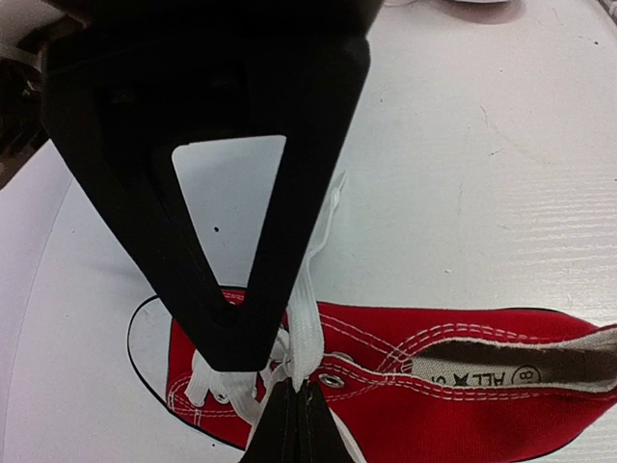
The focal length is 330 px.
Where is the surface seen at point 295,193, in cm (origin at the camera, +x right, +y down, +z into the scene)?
(-0.1, -0.6, 6.1)

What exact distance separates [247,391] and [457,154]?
16.9 cm

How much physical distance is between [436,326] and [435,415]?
35 millimetres

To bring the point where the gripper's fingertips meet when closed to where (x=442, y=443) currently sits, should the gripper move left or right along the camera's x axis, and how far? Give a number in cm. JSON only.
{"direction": "right", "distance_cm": 5.1}

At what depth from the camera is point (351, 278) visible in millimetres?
177

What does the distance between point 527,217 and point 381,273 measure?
3.40 inches

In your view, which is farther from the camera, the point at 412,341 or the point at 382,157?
the point at 382,157

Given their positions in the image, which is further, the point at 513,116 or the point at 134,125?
the point at 513,116

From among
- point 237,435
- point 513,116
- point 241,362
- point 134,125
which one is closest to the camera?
point 134,125

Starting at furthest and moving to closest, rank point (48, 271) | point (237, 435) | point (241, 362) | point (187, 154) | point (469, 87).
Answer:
point (48, 271) → point (187, 154) → point (469, 87) → point (237, 435) → point (241, 362)

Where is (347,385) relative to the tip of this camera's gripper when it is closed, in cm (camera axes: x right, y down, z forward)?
(1.7, 0.6, 1.6)

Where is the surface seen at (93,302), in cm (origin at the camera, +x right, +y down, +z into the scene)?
(-20.7, 7.7, 27.9)

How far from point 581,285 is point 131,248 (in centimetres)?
18.4

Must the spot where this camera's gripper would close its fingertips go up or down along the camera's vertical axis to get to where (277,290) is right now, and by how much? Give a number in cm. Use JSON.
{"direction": "up", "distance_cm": 3.8}

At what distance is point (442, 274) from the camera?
0.156 meters

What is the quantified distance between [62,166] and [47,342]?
320 millimetres

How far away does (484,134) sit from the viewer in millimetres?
175

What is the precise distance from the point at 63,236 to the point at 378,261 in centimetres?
42.8

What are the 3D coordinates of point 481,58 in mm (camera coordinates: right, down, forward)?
(137, -126, 199)

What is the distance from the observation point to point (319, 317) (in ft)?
0.374

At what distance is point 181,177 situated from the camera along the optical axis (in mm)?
290

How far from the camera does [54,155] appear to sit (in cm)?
45.3

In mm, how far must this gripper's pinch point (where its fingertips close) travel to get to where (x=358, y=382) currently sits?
25

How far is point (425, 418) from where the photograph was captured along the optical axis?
0.317 feet

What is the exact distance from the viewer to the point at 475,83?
193 mm

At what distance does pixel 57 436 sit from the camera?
230 mm

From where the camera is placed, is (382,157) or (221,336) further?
(382,157)
